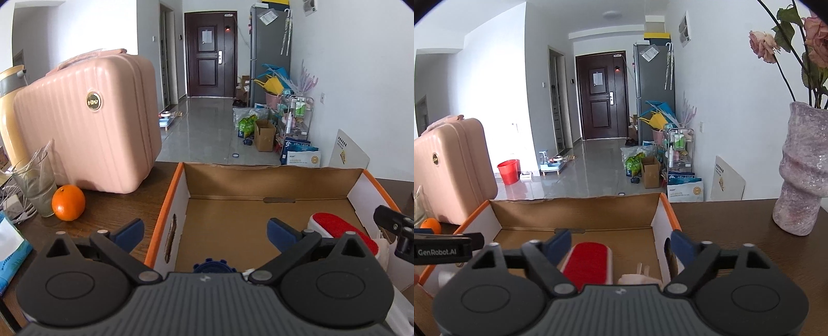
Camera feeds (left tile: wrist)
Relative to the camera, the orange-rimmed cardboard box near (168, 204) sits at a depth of 8 inches.
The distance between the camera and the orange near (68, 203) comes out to 10 inches.
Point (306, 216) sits 11 inches from the camera.
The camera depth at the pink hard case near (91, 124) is 9 inches.
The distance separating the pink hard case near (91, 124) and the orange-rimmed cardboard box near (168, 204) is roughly 7 inches.
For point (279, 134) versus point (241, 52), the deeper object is point (241, 52).
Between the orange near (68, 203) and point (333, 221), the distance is 15 inches.
